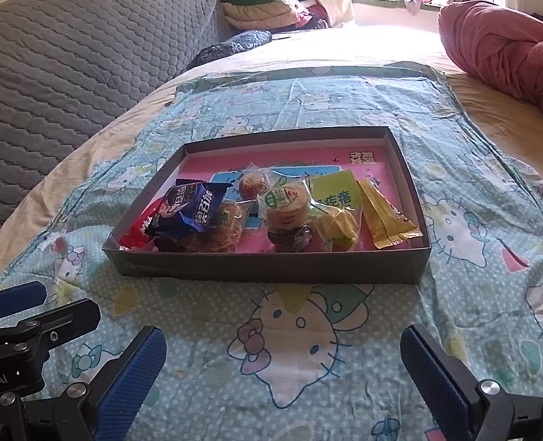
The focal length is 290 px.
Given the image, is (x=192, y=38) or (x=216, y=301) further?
(x=192, y=38)

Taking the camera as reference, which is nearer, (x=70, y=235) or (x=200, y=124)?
(x=70, y=235)

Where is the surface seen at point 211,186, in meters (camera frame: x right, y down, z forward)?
(-0.054, -0.031, 0.254)

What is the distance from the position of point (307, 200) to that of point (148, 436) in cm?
20.9

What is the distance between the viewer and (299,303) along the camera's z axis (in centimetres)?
20.8

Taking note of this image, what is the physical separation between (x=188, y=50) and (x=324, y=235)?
4.202 ft

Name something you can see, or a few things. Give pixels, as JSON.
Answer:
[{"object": "grey quilted headboard", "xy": [31, 73]}, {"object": "beige sheet", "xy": [522, 115]}]

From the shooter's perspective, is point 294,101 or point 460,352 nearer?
point 460,352

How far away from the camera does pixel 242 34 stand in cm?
124.5

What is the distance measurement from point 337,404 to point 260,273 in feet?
0.38

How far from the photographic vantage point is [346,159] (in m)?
0.35

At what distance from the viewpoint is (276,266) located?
21.5 centimetres

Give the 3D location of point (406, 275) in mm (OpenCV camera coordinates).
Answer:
(104, 41, 200)

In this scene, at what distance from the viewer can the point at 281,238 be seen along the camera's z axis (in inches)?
9.22

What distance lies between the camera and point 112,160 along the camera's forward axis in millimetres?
500

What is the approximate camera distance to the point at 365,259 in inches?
7.66

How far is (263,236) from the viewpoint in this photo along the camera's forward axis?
0.27 metres

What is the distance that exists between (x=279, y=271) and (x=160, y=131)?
1.568 ft
